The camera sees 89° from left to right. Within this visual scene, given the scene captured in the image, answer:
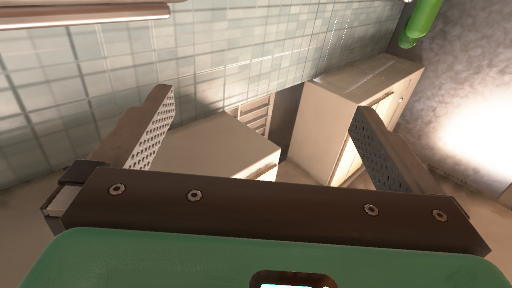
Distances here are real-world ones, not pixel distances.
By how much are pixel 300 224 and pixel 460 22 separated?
2.72 m

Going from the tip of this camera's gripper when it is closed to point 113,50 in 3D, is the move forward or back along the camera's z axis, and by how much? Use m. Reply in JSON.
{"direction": "forward", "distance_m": 0.649}

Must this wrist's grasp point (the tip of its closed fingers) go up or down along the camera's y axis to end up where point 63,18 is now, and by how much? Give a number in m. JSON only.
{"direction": "up", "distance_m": 0.072}

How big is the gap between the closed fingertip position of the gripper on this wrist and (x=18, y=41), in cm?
80.1

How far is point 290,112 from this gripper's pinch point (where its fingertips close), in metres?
2.39

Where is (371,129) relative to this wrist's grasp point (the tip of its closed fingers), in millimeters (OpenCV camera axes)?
(56, 14, -23)

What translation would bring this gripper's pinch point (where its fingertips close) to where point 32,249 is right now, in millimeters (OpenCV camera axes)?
(-562, 284, 490)

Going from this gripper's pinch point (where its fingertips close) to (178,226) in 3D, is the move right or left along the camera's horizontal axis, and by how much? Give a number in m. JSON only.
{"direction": "left", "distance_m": 0.025}

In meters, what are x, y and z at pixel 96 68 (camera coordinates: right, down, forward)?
(-0.488, -0.231, 0.803)

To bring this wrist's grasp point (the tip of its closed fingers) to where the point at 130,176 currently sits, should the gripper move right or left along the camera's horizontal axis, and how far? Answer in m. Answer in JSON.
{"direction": "left", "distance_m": 0.042}

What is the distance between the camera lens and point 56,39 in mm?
700

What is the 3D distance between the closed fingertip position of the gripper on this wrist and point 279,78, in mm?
1395

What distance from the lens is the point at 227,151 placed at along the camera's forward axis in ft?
3.44

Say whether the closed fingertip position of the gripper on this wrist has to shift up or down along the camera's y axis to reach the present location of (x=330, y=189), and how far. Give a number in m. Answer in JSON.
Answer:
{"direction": "down", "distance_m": 0.036}

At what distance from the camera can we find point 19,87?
0.69 meters

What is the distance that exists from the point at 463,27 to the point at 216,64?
2093 mm

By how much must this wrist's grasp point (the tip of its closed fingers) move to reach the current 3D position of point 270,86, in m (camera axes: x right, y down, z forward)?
(0.076, -0.303, 1.319)

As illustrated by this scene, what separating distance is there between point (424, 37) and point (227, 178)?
9.092 ft

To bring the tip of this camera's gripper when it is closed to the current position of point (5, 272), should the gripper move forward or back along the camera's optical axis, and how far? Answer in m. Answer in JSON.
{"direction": "forward", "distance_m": 0.442}

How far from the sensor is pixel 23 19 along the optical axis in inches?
7.14
